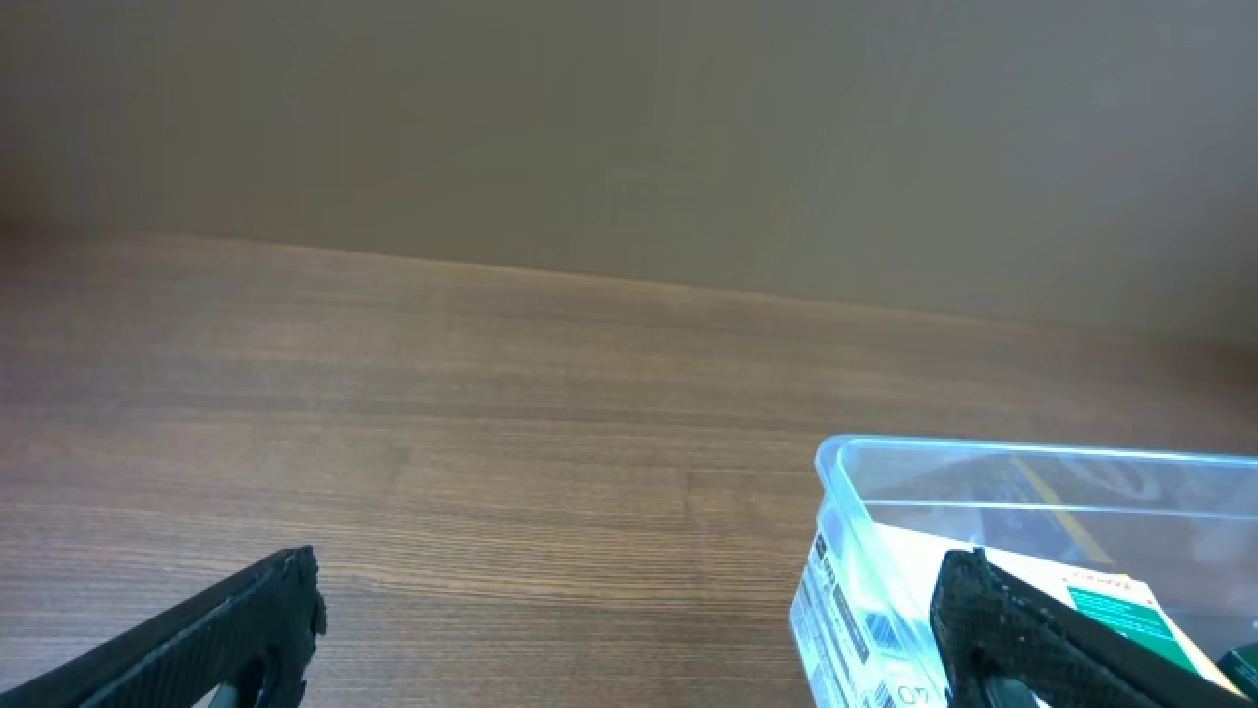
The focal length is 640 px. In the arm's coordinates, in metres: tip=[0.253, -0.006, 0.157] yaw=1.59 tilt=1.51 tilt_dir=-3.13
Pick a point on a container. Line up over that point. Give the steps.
Container: pixel (1146, 514)
Going straight down, the gripper lands: below the image
Offset right in the image: about 0.263 m
Offset up in the image: about 0.158 m
Image right, in the arm's axes = (cos(yaw), sin(yaw)) = (cos(1.59), sin(1.59)) = (-0.019, 1.000)
Image up, in the arm's axes = (-sin(yaw), cos(yaw)) = (-1.000, -0.019)
Move = offset right * image right + offset up * image up = 0.263 * (-0.019, 1.000) + 0.158 * (-1.000, -0.019) = (-0.163, 0.260) m
Goal = tip + move = (0.253, -0.006) + (-0.163, 0.260) = (0.090, 0.254) m
Length of the move = sqrt((-0.163)^2 + 0.260^2) = 0.307 m
Lined up to begin with (within 0.02 m)? 0.307 >= 0.02, so no
